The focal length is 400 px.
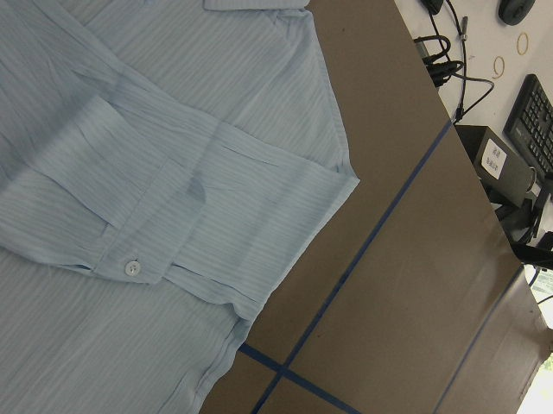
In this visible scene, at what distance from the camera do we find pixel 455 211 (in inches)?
24.40

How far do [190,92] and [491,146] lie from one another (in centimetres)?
59.3

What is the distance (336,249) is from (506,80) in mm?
615

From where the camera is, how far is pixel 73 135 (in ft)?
0.951

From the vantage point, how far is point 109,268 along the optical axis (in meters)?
0.325

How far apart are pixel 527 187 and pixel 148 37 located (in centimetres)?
82.3

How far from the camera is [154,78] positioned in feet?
1.038

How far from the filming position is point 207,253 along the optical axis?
372mm

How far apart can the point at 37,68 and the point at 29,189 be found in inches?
3.25

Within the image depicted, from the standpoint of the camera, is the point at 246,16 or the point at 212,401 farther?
the point at 212,401

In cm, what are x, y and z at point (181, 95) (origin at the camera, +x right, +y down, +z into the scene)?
(-7.8, -9.5, 33.2)

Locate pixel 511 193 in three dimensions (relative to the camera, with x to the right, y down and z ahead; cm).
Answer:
(46.9, -3.2, 80.0)

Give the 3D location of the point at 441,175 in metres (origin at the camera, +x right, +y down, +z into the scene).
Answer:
(0.237, -0.049, 0.577)

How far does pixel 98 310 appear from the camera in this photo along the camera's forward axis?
327 millimetres

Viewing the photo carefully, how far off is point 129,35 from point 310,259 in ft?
0.944

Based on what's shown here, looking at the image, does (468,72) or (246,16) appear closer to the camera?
(246,16)

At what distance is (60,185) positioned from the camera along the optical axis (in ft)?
0.956

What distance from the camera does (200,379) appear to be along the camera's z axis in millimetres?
398

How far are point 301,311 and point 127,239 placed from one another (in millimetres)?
226

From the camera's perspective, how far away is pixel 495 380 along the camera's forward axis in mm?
858

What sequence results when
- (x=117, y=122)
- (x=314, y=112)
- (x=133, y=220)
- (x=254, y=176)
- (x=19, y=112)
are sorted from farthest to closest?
(x=314, y=112)
(x=254, y=176)
(x=133, y=220)
(x=117, y=122)
(x=19, y=112)

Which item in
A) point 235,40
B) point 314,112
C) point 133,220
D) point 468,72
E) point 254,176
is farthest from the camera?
point 468,72

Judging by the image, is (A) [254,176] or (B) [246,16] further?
(A) [254,176]
